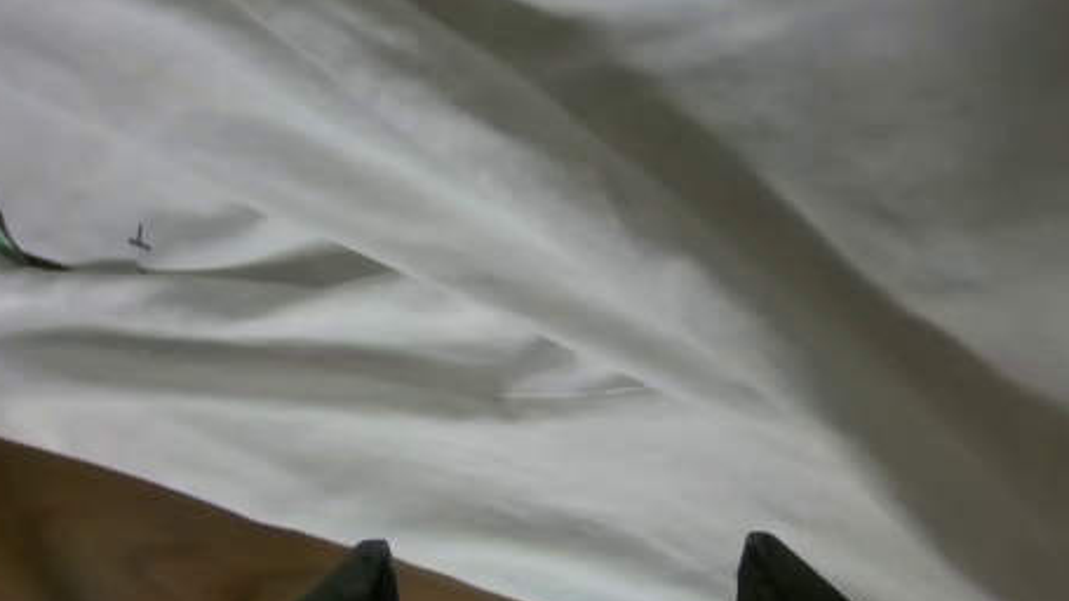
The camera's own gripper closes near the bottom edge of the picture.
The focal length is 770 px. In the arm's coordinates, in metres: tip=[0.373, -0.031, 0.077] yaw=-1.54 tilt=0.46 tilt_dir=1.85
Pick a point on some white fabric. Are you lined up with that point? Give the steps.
White fabric: pixel (691, 224)
Where the gripper would land: (743, 288)
Gap right in the image ≈ -0.013 m
Gap up in the image ≈ 0.012 m
Image right, in the arm's axes = (cos(yaw), sin(yaw)) = (cos(-1.54), sin(-1.54)) = (0.031, -1.000)
Image up, in the arm's axes = (-sin(yaw), cos(yaw)) = (1.000, 0.031)
Move = gap right × image right + gap up × image up = -0.013 × (0.031, -1.000) + 0.012 × (1.000, 0.031) = (0.012, 0.013) m
Target = tip + move = (0.373, -0.031) + (0.012, 0.013) = (0.385, -0.018) m
Length of the move = √(0.012² + 0.013²) = 0.018 m
Lined up (within 0.02 m)? 0.018 < 0.02, so yes
